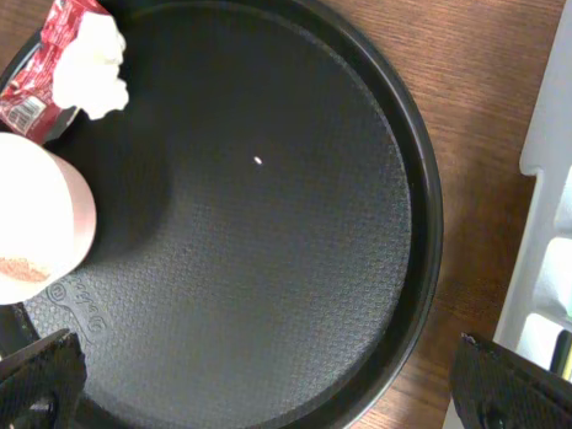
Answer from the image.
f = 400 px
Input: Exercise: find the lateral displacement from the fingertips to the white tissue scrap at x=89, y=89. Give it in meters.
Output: About 0.128 m left, I think.
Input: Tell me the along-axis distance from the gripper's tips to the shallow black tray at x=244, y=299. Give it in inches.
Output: Around 6.5 in forward.
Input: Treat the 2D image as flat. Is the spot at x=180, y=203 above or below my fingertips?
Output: In the 2D image, the spot at x=180, y=203 is above the fingertips.
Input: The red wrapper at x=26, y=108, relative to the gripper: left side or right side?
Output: My answer: left.
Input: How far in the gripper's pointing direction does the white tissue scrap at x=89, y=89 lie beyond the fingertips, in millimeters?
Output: Around 220 mm to go.
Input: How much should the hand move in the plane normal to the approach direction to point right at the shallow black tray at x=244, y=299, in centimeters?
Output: Aligning the claw with the shallow black tray at x=244, y=299 in the gripper frame takes 1.8 cm left and 11.1 cm down.
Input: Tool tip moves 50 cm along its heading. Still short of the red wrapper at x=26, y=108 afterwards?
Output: No
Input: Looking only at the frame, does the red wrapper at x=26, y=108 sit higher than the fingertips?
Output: Yes.
